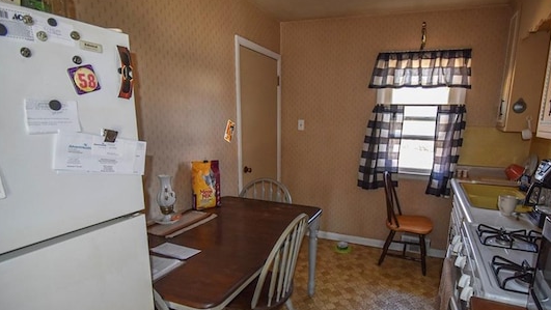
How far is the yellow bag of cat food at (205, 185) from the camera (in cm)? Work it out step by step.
Opposite edges: (205, 160), (207, 209)
Real size ≈ 34.7 cm
Size in the image = √((207 − 205)² + (209 − 160)²) = 49 px
Focal length ≈ 300 px
Depth = focal length × real size / size in the image = 300 × 34.7 / 49 = 212.4 cm
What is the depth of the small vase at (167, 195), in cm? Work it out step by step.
Opposite edges: (166, 174), (166, 221)
Real size ≈ 28.1 cm
Size in the image = 221 − 174 = 47 px
Depth = focal length × real size / size in the image = 300 × 28.1 / 47 = 179.4 cm
